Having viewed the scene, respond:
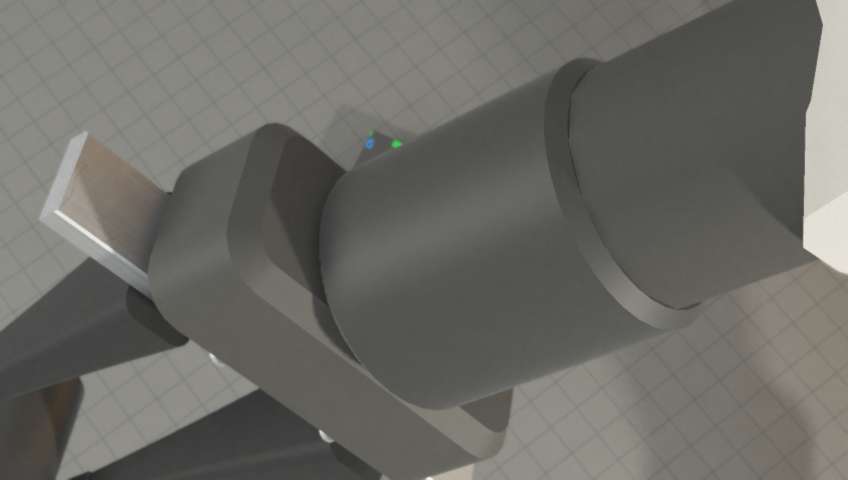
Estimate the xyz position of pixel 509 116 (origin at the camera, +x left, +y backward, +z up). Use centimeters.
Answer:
(-1.6, -28.0, 2.3)

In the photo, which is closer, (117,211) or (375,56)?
(117,211)

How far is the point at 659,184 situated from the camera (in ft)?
0.847

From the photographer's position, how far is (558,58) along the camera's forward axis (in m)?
0.840

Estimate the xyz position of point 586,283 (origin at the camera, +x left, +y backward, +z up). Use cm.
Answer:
(-2.9, -26.9, -0.8)

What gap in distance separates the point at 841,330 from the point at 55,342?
1.786 ft

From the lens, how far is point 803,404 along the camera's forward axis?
0.779 meters

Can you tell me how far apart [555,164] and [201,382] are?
0.543 metres

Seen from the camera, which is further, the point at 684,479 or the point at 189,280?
the point at 684,479

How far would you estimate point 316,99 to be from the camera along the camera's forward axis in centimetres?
83.4

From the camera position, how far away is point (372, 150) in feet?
2.609

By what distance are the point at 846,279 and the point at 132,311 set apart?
56.1 cm

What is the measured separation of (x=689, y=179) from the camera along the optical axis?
255 mm

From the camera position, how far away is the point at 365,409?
1.056 feet

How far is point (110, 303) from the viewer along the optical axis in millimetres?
321

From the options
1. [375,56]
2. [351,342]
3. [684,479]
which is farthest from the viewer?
[375,56]

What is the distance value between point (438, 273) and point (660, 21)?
59.3cm

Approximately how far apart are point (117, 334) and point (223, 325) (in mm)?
31

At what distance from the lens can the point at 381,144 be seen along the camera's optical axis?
0.796m

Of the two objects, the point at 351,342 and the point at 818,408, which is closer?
the point at 351,342

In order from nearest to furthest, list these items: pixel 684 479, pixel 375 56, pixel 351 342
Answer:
1. pixel 351 342
2. pixel 684 479
3. pixel 375 56

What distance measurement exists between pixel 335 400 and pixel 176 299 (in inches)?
1.65

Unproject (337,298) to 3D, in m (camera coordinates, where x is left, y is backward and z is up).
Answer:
(0.017, -0.298, -0.012)
